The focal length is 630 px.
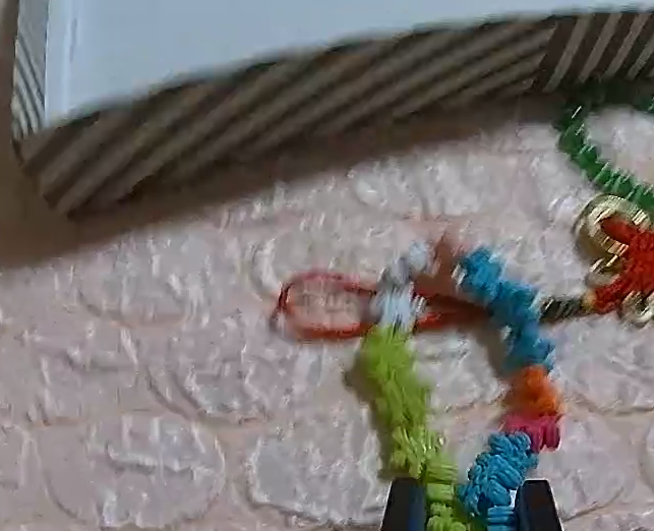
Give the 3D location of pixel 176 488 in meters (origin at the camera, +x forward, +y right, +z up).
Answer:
(0.134, -0.036, -0.049)

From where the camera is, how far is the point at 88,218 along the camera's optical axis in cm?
17.0

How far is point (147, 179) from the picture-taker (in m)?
0.167

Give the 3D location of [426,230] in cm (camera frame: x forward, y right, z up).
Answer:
(16.5, 2.6, 0.9)

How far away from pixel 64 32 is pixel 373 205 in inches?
5.59

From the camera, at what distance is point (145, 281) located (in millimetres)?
160

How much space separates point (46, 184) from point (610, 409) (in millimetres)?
155

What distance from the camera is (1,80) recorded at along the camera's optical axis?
0.668 feet

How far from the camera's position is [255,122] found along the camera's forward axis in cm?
16.2

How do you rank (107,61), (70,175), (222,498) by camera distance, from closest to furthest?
(222,498)
(70,175)
(107,61)

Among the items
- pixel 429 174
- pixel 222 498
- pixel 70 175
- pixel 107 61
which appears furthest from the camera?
pixel 107 61

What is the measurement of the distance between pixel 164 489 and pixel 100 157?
0.083m

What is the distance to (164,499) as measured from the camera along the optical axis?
0.434 feet

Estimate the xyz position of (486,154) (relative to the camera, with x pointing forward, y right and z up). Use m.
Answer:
(0.178, 0.046, 0.033)

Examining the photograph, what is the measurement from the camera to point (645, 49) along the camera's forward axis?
179mm

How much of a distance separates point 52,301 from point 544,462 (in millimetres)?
132

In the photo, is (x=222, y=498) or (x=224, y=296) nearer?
(x=222, y=498)

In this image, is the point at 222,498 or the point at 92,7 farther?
the point at 92,7

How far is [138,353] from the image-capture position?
0.150 m

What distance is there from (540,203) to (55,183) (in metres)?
0.133

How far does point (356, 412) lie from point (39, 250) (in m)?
0.101

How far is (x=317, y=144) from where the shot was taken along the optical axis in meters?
0.180

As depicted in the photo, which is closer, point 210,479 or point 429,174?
point 210,479
